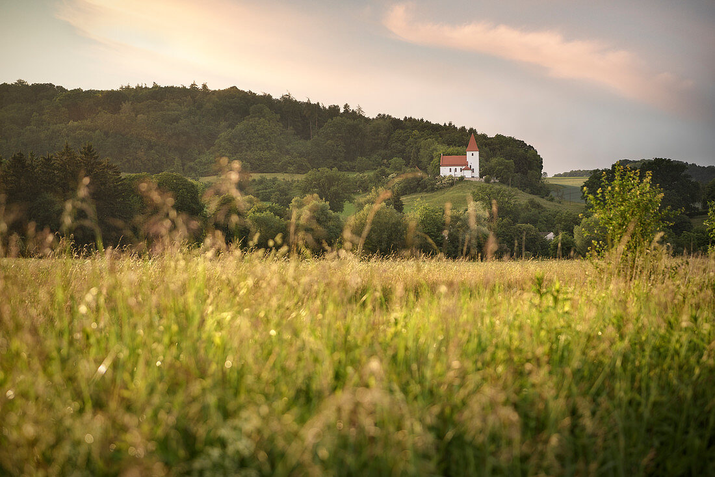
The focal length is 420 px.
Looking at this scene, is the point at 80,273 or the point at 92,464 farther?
the point at 80,273

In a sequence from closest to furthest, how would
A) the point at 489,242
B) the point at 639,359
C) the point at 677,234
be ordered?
the point at 639,359 < the point at 489,242 < the point at 677,234

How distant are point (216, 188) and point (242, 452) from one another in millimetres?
48131

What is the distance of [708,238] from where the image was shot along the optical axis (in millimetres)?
50438

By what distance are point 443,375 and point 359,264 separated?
7263 mm

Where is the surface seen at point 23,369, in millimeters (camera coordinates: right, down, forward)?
(-2204, 861, 2742)

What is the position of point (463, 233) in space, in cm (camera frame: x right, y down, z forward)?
(959, -41, 3778)

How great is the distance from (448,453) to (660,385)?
2.11m

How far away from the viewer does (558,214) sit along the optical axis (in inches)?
2822

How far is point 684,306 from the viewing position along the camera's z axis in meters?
5.37

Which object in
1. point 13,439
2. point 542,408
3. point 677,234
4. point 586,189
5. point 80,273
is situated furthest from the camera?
point 677,234

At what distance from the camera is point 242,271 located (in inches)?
231

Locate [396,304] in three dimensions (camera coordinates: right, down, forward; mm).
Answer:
(448, 768, 4820)

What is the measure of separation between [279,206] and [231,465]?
53672 mm

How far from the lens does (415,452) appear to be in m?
2.30

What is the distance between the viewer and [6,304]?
397cm

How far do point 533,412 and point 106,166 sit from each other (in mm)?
47996

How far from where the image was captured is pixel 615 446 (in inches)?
105

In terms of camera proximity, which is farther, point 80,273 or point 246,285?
point 80,273

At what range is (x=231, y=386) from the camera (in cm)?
271

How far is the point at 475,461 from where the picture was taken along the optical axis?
238 cm

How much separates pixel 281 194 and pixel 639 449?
77030 millimetres
